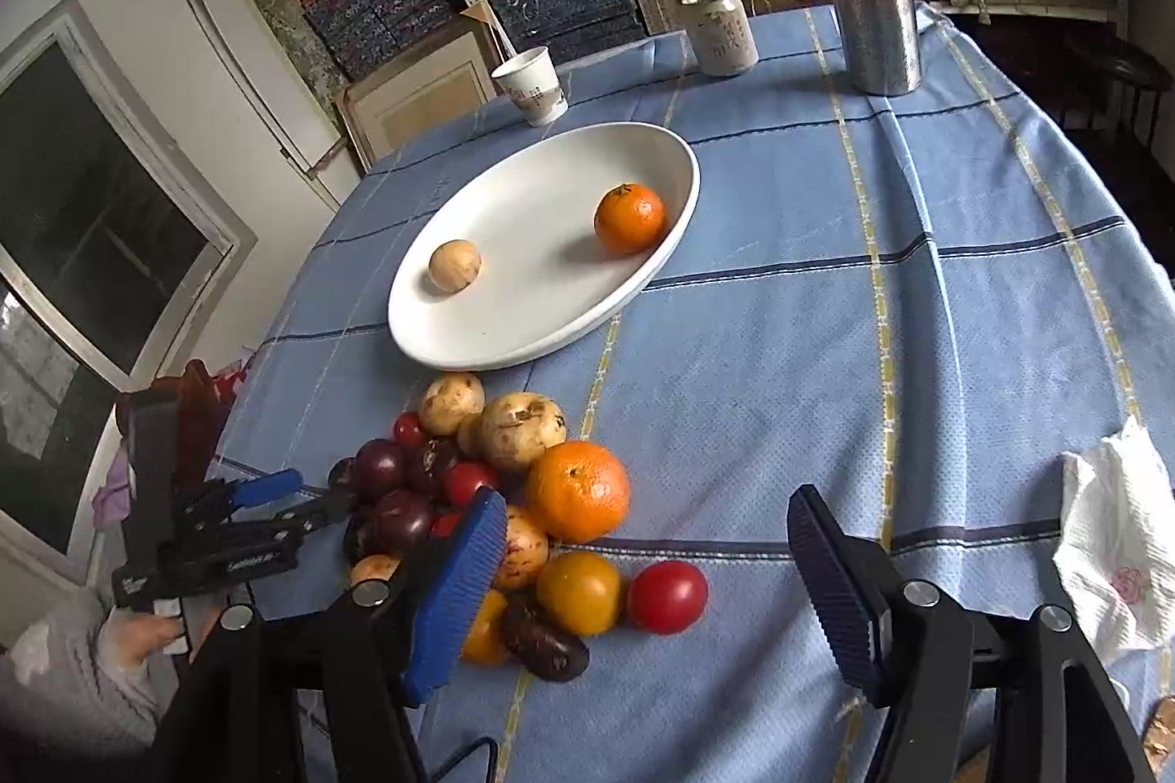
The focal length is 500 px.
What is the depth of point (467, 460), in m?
0.267
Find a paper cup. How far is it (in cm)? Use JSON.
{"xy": [533, 87], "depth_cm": 50.1}
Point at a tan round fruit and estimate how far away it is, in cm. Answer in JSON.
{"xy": [455, 266], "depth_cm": 35.9}
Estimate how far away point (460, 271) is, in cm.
36.0
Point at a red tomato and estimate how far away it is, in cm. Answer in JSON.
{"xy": [667, 596], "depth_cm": 18.0}
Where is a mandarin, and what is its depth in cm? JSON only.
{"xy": [631, 219], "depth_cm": 30.0}
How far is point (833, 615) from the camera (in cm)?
8.2
